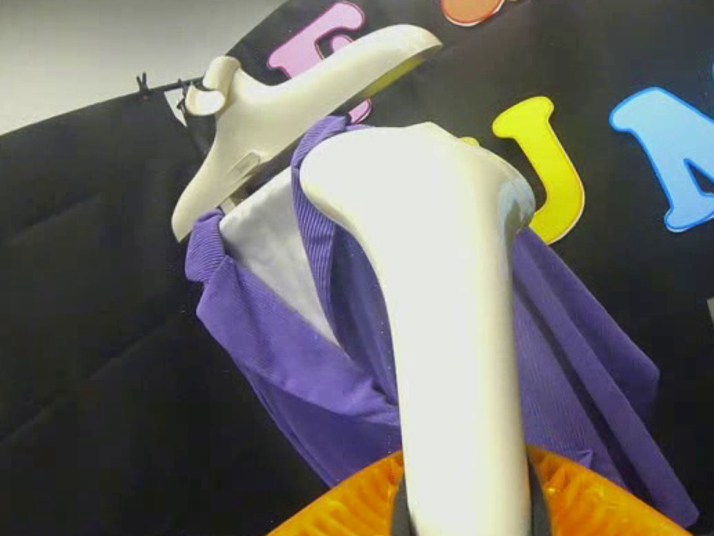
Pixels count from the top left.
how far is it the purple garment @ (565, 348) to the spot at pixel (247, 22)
~312.0 centimeters.
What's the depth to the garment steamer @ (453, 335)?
~11.0 centimeters.
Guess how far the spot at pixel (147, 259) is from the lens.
~95.8 centimeters.
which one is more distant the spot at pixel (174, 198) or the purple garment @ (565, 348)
The spot at pixel (174, 198).
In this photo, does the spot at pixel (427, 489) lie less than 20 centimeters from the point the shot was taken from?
Yes.
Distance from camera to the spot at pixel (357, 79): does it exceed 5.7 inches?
Yes.
